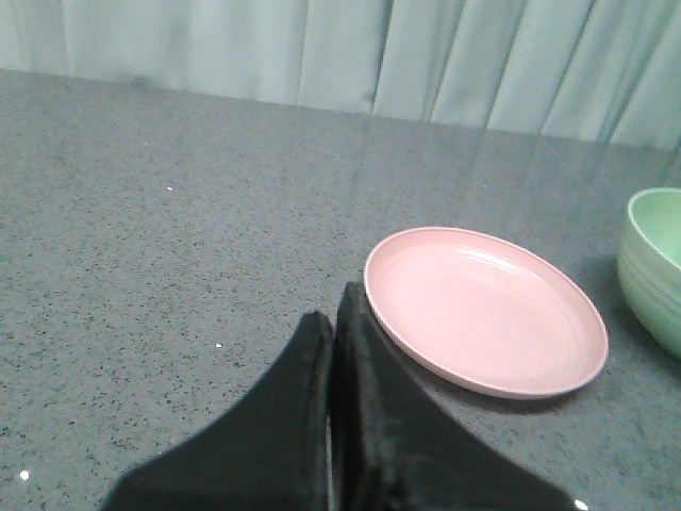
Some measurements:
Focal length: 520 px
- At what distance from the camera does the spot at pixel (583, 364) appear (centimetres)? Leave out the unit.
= 39.4
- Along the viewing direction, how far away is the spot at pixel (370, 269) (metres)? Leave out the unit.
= 0.440
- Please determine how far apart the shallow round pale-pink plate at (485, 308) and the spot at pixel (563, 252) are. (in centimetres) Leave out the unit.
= 16.1
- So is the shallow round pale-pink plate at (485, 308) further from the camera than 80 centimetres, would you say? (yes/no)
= No.
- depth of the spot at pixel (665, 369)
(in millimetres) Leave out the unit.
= 431
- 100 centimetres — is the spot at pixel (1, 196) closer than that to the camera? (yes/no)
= Yes.
